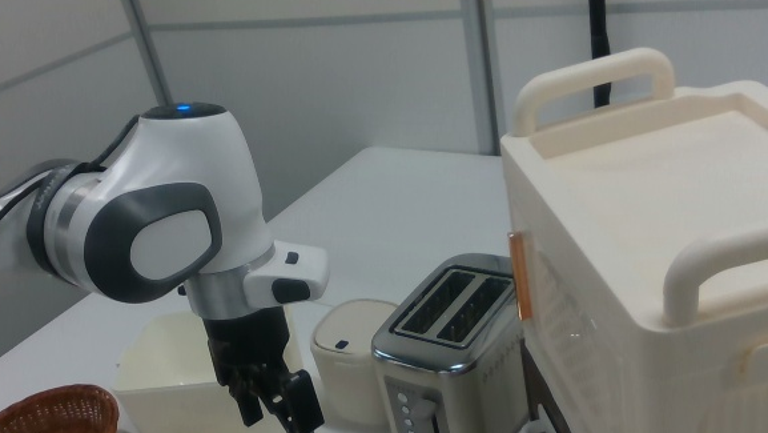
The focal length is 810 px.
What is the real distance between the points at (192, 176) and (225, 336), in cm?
15.8
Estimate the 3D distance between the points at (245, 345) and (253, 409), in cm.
14.5
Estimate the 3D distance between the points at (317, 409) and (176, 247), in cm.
21.7
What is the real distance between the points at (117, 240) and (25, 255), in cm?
12.4
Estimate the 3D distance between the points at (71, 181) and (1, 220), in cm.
6.6
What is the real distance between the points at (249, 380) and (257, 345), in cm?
4.9
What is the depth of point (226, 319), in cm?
73.5
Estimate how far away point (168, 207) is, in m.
0.61
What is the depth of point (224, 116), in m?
0.65
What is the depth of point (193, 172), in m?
0.63
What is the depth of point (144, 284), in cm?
60.9
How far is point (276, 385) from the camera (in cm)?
74.6
